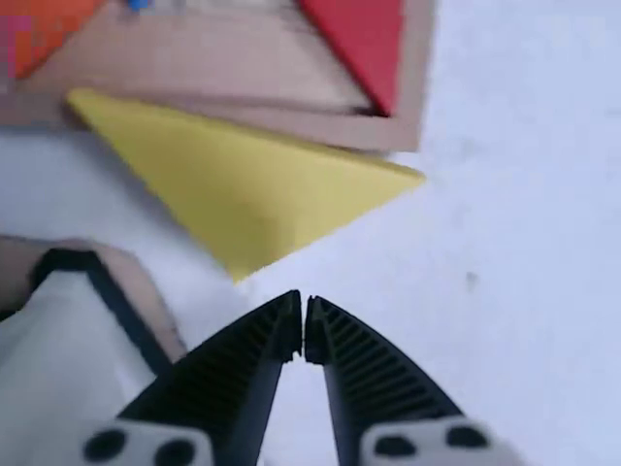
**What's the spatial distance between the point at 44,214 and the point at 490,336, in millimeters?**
180

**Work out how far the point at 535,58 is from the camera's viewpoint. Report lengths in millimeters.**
148

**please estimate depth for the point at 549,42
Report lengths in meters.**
0.146

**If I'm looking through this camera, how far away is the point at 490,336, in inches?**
7.6

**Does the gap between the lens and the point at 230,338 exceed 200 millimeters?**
No

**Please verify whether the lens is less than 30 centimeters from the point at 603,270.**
Yes

